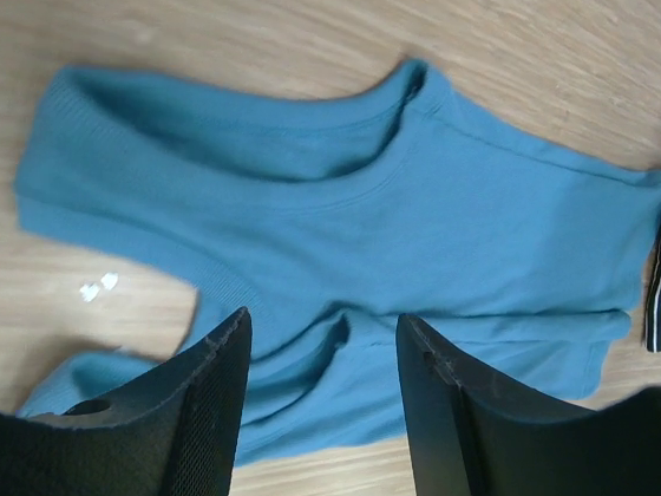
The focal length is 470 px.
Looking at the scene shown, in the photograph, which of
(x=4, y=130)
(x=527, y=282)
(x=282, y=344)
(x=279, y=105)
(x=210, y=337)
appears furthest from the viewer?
(x=527, y=282)

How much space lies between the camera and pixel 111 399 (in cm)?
7.7

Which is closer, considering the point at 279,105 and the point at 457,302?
the point at 279,105

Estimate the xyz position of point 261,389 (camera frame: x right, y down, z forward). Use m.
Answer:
(-0.042, 0.086, 0.281)

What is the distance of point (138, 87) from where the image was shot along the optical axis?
19.5 centimetres

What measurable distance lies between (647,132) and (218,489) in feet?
1.412

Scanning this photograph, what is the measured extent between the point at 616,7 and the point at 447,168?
0.551ft

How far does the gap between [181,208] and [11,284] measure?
80 mm

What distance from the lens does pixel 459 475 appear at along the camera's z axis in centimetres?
7.7

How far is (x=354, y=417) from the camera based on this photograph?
327 mm

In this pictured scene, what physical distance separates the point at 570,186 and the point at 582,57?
0.092 m

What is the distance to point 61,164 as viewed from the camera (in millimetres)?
182

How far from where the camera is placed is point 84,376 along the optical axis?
22.5cm

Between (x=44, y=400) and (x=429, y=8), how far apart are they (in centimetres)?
27.8

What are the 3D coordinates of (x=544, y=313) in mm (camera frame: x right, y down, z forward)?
(189, 58, 402)

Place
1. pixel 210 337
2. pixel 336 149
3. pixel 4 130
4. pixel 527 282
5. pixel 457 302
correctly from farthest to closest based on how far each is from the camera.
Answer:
pixel 527 282
pixel 457 302
pixel 336 149
pixel 4 130
pixel 210 337

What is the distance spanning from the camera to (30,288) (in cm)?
20.8

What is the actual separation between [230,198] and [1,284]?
0.107 metres

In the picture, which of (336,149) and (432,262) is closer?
(336,149)

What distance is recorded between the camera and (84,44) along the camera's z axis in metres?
0.187

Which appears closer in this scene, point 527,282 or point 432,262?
point 432,262

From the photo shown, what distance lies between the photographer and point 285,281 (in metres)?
0.262

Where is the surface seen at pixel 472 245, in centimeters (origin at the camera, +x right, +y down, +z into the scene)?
(10.1, -0.2, 32.7)
